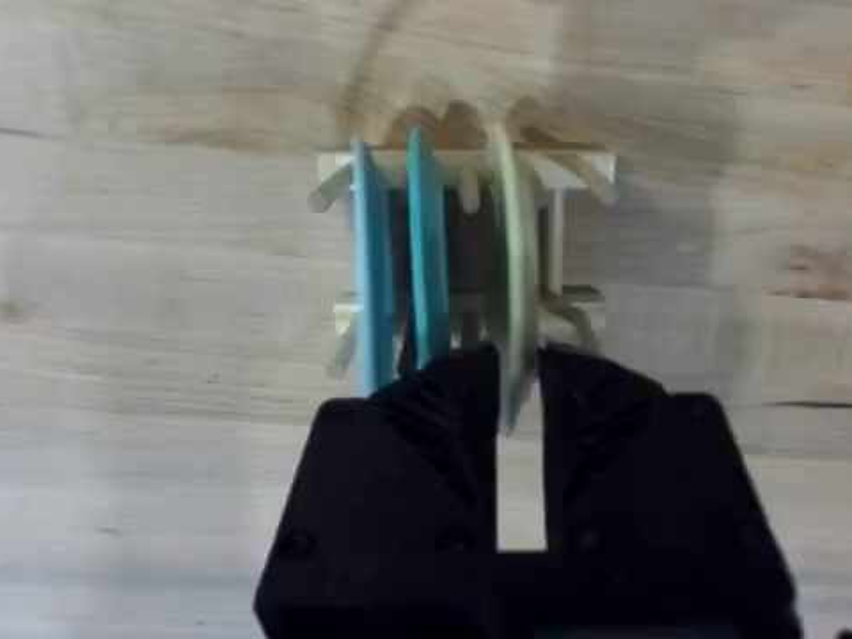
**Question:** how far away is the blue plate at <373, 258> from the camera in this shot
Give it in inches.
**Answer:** 7.5

